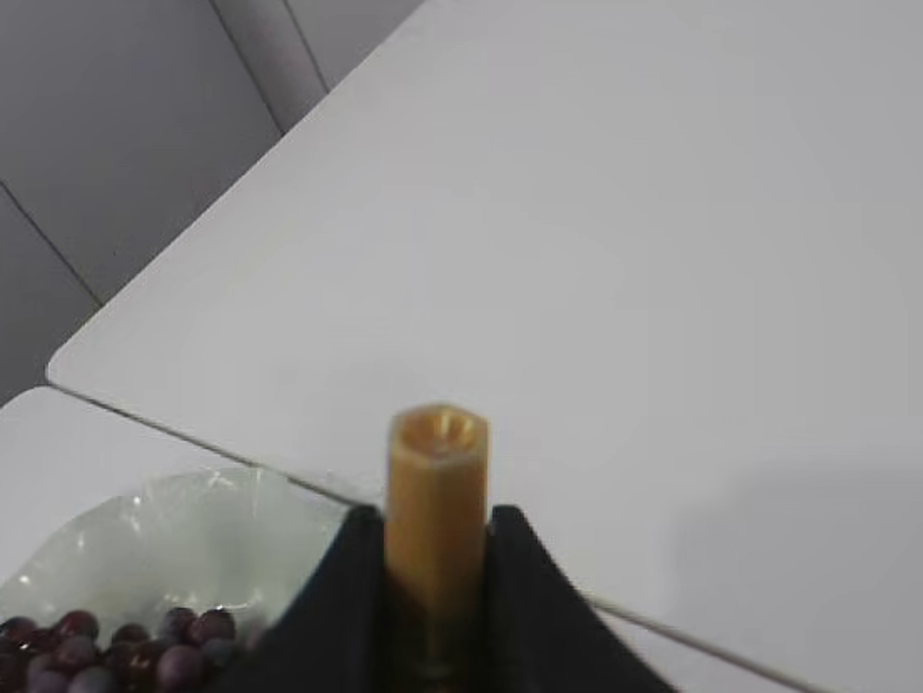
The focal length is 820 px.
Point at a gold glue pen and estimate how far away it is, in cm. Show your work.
Pixel: (438, 473)
Edge pixels: (388, 595), (481, 599)
Size in pixels = √((481 − 388)² + (599 − 595)²) = 93 px
Real size ≈ 1.1 cm
Depth = focal length × real size ÷ size in pixels = 820 × 1.1 ÷ 93 = 9.7 cm
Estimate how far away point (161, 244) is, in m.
1.178
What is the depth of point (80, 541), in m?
0.428
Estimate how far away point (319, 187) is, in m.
0.735
